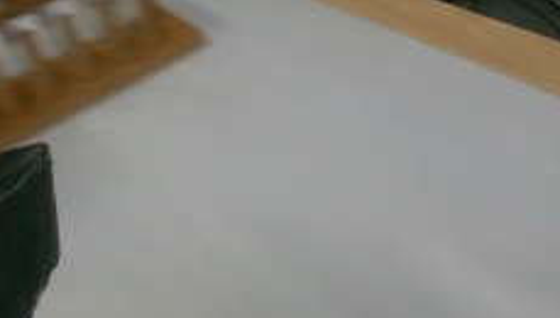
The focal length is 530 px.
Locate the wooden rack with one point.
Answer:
(37,45)

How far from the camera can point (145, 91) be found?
42.0 cm

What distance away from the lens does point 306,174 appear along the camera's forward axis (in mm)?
343

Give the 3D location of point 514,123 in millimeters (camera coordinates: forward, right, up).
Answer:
(360, 157, 24)

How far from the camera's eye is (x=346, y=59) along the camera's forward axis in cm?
42.7

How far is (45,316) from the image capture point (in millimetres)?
285

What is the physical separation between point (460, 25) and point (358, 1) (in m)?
0.105

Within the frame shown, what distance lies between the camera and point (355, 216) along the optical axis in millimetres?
317

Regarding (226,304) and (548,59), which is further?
(548,59)

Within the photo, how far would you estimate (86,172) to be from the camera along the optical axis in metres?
0.361

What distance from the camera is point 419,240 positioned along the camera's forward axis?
301 mm

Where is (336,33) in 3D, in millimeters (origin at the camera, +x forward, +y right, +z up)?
(458, 48, 109)

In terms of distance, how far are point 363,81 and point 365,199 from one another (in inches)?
4.57

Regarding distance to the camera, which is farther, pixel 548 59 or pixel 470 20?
pixel 470 20

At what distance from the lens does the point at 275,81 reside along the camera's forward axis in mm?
415

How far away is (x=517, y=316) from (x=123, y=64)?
32.6cm

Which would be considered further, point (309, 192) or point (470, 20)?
point (470, 20)

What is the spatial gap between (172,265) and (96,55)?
0.217m
